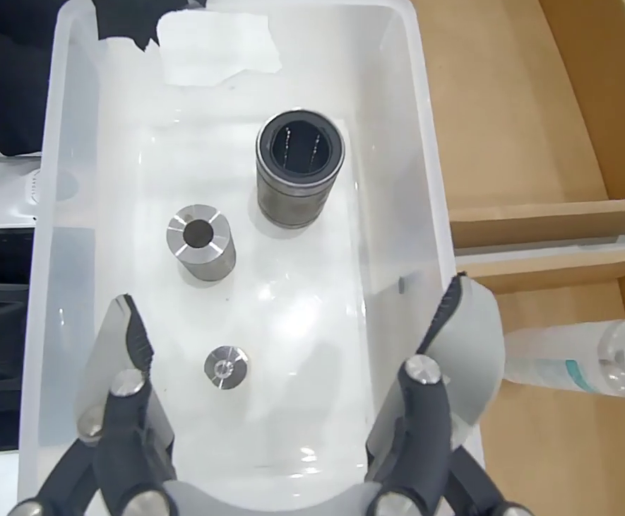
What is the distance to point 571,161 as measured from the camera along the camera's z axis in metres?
0.300

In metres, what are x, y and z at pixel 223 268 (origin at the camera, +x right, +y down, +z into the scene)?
(-0.061, 0.007, 0.225)

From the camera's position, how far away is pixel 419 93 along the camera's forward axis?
18.6 cm

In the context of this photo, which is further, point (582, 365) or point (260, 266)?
point (260, 266)

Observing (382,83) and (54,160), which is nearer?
(54,160)

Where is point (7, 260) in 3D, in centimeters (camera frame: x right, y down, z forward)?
(-48.8, 0.2, 49.1)

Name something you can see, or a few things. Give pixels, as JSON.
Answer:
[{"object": "clear bin", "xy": [49, 223]}]

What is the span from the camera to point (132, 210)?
248 mm

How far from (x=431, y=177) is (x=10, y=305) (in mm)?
643

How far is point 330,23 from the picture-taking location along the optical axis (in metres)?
0.207

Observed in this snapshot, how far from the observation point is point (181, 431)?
0.702ft

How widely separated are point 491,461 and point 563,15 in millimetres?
399

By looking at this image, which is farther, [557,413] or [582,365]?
[557,413]

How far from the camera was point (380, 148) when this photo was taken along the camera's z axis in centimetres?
23.4

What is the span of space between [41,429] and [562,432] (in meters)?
0.325

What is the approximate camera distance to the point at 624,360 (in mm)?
155

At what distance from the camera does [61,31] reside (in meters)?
0.171

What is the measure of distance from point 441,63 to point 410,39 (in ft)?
0.457
